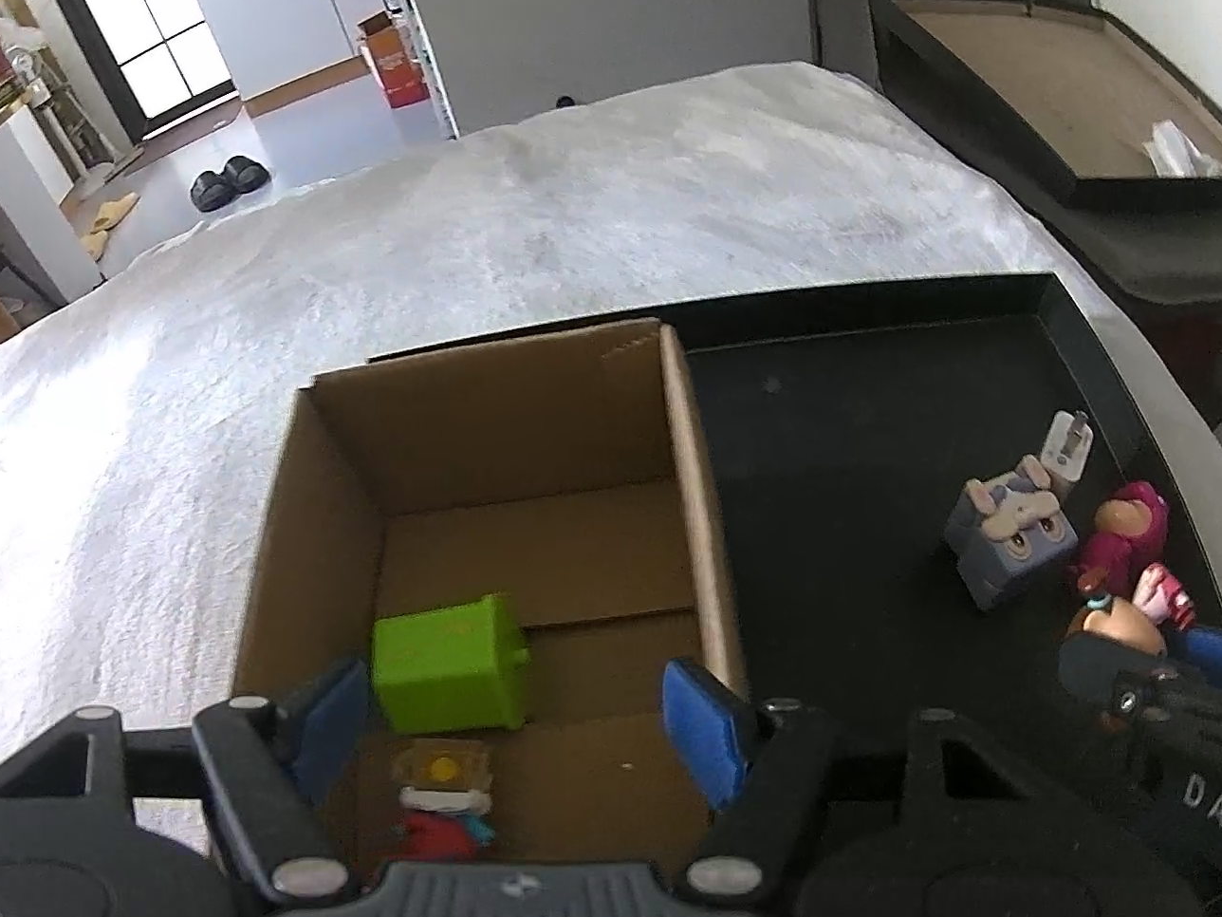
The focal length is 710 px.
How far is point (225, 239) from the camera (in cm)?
63.6
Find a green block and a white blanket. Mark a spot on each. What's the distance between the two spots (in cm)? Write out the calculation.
Green block: pixel (449, 671), depth ≈ 23.6 cm
White blanket: pixel (38, 542), depth ≈ 42.3 cm
Difference in the image plane ≈ 32.1 cm
Depth difference = 42.3 - 23.6 = 18.7 cm
Total distance = √(difference in the image plane² + depth difference²) = √(32.1² + 18.7²) = 37.1 cm
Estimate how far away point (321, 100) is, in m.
2.16
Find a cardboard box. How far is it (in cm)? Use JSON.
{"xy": [380, 41], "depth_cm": 170.3}
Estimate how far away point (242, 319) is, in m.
0.53
